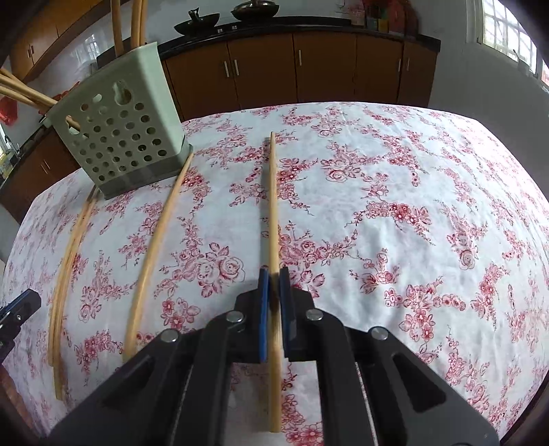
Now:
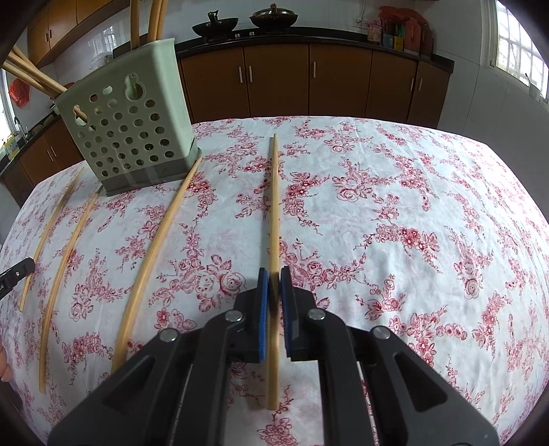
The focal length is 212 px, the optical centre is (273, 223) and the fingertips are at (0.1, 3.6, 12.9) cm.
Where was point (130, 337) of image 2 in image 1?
[138, 329]
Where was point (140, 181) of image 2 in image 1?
[137, 182]
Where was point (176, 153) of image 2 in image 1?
[169, 151]
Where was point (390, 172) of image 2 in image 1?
[378, 151]
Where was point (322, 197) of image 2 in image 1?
[311, 180]
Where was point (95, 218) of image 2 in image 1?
[96, 222]
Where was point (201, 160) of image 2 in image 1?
[193, 155]
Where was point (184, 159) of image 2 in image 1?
[176, 156]
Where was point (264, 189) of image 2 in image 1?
[255, 177]
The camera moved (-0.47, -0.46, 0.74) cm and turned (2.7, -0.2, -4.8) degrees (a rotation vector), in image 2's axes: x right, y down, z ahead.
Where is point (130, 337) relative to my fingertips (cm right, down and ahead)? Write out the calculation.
Match in image 1: (138, 329)
Lens distortion: too large to triangulate
Depth: about 10.4 cm
Right of the camera: about -9.8 cm
Down from the camera: about 7.8 cm
From the fingertips = (right, down, depth) - fingertips = (-9.8, 7.8, 10.4) - (0.1, 3.6, 12.9) = (-9.9, 4.2, -2.5) cm
Would the fingertips close on that exact spot? no
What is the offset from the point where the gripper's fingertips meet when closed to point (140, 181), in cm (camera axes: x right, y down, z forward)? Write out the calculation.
Match in image 1: (137, 182)
Lens distortion: too large to triangulate
Depth: about 20.1 cm
Right of the camera: about -15.0 cm
Down from the camera: about -4.8 cm
From the fingertips = (right, down, depth) - fingertips = (-15.0, -4.8, 20.1) - (0.1, 3.6, 12.9) = (-15.1, -8.4, 7.2) cm
Would the fingertips close on that exact spot? no
